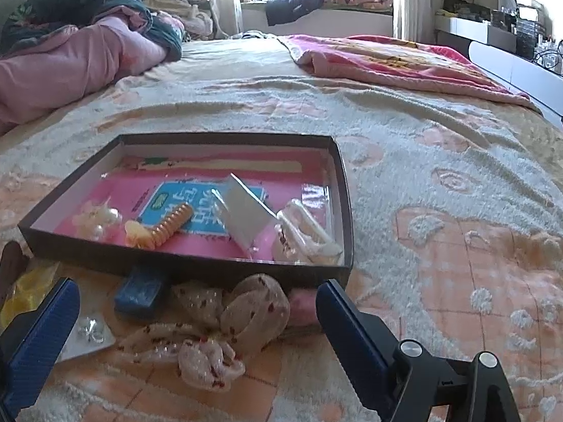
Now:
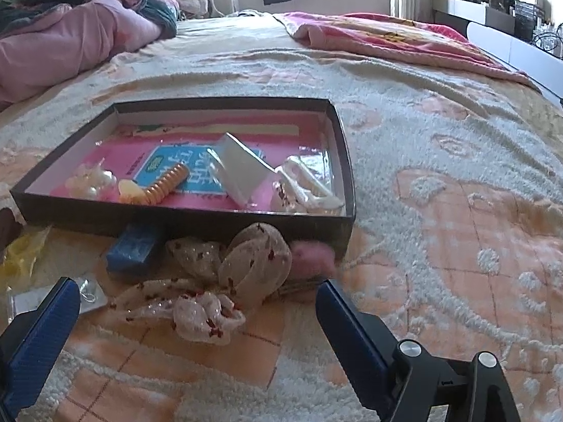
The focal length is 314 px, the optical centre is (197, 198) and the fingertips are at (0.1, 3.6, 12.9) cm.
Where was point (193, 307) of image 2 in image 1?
[197, 356]
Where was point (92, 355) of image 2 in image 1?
[101, 392]
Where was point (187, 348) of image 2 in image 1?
[191, 390]
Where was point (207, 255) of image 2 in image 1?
[210, 302]
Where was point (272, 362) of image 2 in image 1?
[269, 402]
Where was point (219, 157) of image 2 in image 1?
[223, 198]
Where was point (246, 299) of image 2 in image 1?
[246, 346]
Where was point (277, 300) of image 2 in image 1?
[276, 344]
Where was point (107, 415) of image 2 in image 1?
out of view
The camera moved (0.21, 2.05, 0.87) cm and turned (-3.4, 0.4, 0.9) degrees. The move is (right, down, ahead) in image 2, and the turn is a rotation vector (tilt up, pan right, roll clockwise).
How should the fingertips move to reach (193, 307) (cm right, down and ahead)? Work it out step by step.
Match in image 1: (197, 356)
Lens distortion: too large to triangulate
Depth by eye ≈ 14.1 cm
Right of the camera ≈ -0.2 cm
Down from the camera ≈ 5.1 cm
Offset = (right, down, depth) − fingertips = (-0.2, 5.1, 14.1) − (0.1, 3.6, 12.9) = (-0.3, 1.5, 1.2) cm
Between the fingers? maybe
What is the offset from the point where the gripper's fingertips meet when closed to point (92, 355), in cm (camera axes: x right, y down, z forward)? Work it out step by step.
Match in image 1: (101, 392)
Lens distortion: too large to triangulate
Depth by eye ≈ 16.0 cm
Right of the camera ≈ -6.1 cm
Down from the camera ≈ 9.2 cm
Offset = (right, down, depth) − fingertips = (-6.1, 9.2, 16.0) − (0.1, 3.6, 12.9) = (-6.2, 5.6, 3.1) cm
Between the fingers? no
